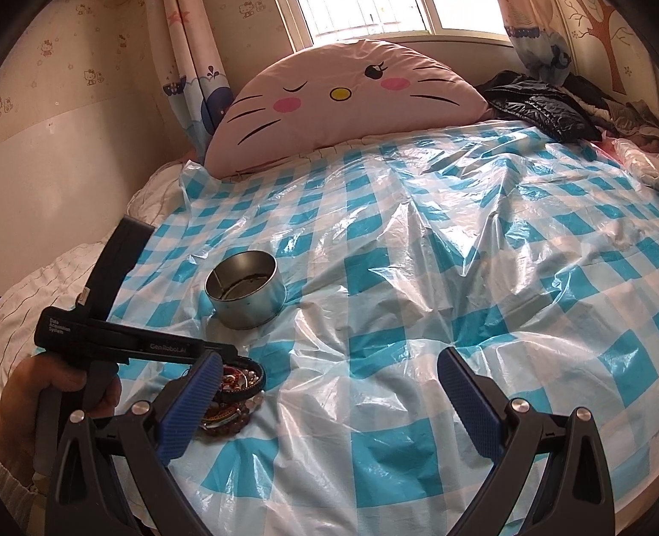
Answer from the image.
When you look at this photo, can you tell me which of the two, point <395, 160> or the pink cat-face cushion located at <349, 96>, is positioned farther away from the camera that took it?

pink cat-face cushion located at <349, 96>

